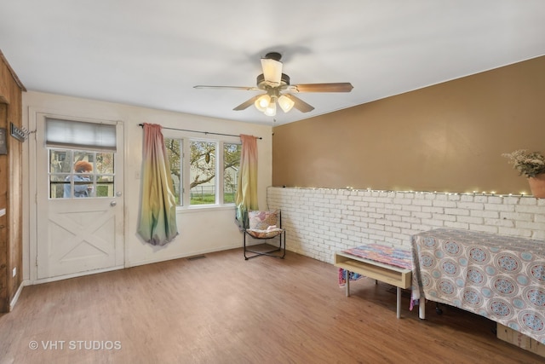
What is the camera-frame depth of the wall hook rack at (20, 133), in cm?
291.2
